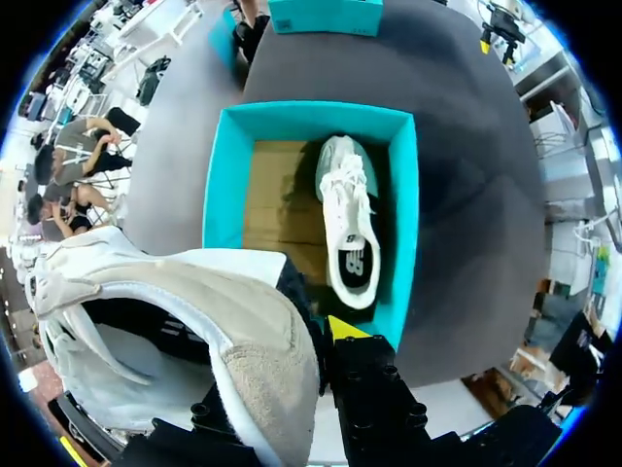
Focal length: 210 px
more distant: the surface at (395, 286) or the surface at (406, 290)	the surface at (395, 286)
the surface at (251, 79) → the surface at (460, 229) length	62.5 centimeters
the surface at (251, 79) behind the surface at (367, 231) (depth)	11.2 centimeters
the surface at (460, 229) distance from lens	37.7 centimeters
viewer distance to the surface at (170, 146)	42.2 centimeters
the surface at (192, 197) camera range	43.3 centimeters
the surface at (192, 197)–the surface at (395, 286) distance	46.9 centimeters
straight-line distance the surface at (170, 146) to the surface at (367, 231)	53.3 centimeters
